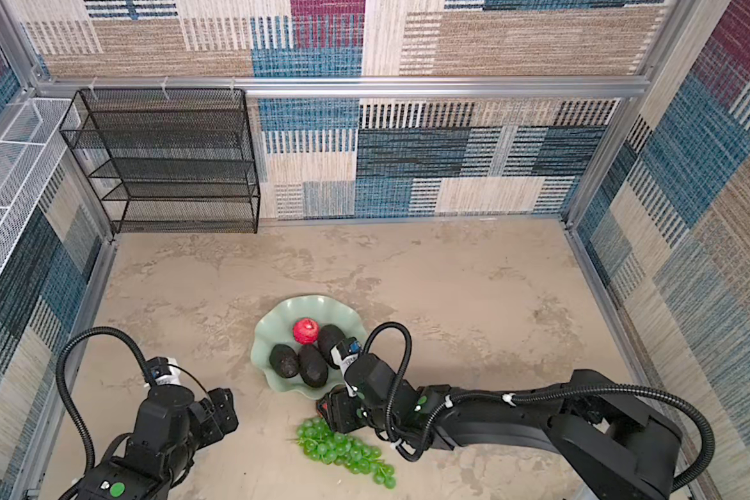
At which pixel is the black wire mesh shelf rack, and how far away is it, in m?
(158, 160), 1.127 m
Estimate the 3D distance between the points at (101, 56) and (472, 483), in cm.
103.3
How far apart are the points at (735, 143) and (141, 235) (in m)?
1.211
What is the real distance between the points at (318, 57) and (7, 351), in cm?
79.3
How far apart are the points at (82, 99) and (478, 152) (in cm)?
85.5
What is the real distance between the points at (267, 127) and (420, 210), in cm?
45.6
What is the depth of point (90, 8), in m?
0.856
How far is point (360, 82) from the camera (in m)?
0.994
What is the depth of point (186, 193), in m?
1.200
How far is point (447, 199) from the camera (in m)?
1.234
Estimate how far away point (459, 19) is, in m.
0.885
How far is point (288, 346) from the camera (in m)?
0.956
